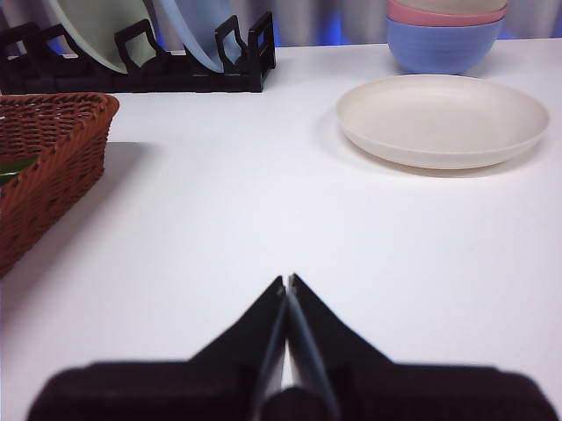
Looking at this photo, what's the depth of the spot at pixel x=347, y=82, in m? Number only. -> 0.562
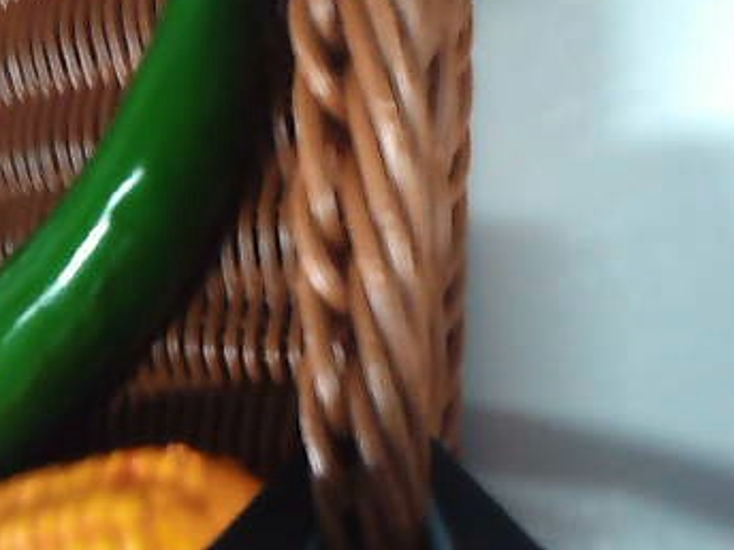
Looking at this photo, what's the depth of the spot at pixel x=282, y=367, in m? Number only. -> 0.181
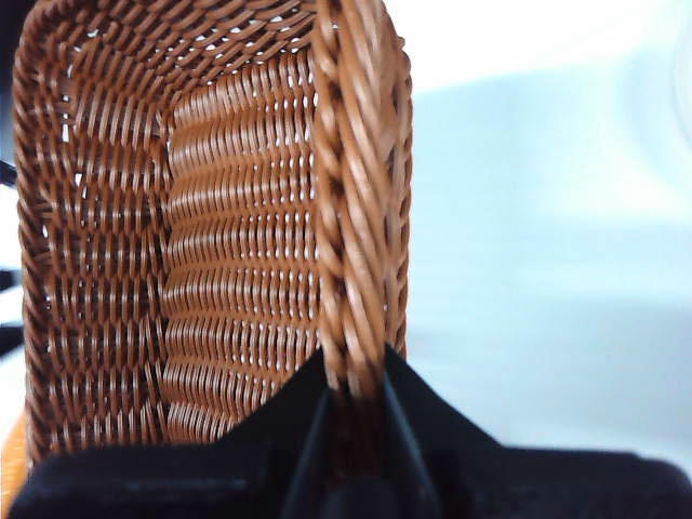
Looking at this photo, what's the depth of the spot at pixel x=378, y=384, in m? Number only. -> 0.113
